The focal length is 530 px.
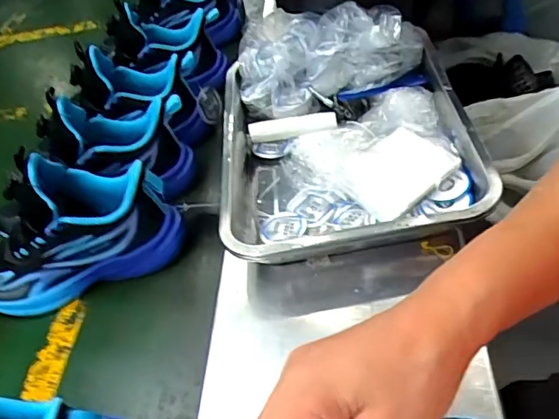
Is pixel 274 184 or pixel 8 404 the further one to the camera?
pixel 274 184

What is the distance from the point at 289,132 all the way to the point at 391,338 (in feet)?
1.456

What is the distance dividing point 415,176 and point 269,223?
6.20 inches

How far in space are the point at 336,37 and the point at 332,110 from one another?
87 mm

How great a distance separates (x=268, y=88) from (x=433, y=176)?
25.3 cm

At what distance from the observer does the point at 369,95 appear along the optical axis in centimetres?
63.0

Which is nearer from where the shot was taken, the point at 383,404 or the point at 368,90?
the point at 383,404

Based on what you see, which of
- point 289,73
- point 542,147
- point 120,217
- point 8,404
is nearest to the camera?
point 8,404

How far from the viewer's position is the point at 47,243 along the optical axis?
21.51 inches

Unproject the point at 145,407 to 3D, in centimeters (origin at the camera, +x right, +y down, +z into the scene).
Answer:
(-11.9, 17.6, 47.5)

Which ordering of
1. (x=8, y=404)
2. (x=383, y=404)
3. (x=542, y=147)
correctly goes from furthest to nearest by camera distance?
1. (x=542, y=147)
2. (x=8, y=404)
3. (x=383, y=404)

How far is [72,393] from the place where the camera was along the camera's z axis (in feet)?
1.665

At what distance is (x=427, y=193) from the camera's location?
1.657 feet

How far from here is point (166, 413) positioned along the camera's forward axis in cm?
47.0

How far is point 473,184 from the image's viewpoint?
20.00 inches

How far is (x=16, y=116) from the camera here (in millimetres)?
942

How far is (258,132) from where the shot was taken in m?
0.635

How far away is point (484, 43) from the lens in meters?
1.270

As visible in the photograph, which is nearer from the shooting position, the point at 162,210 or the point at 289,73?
the point at 162,210

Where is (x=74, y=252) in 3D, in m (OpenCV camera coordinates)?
(-0.210, 0.044, 0.553)

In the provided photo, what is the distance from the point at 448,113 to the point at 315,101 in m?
0.167

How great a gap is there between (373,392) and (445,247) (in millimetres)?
310

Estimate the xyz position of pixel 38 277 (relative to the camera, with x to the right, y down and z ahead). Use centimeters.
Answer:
(-25.2, 7.1, 56.6)
